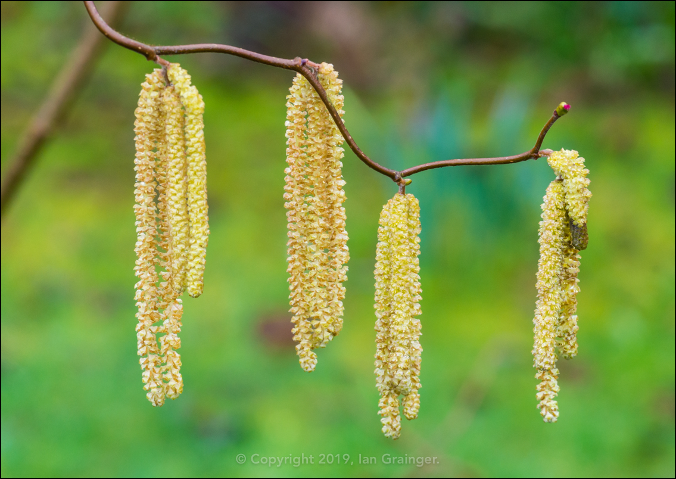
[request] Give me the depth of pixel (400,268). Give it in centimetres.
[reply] I'd estimate 22.1 centimetres.
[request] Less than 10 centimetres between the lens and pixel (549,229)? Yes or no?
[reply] no
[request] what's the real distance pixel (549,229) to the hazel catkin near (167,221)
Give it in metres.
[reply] ~0.083 metres
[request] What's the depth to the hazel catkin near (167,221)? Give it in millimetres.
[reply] It's roughly 216 millimetres from the lens.
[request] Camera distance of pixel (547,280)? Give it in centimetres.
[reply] Close to 22.2 centimetres.
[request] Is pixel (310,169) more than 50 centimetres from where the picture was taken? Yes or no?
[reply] no
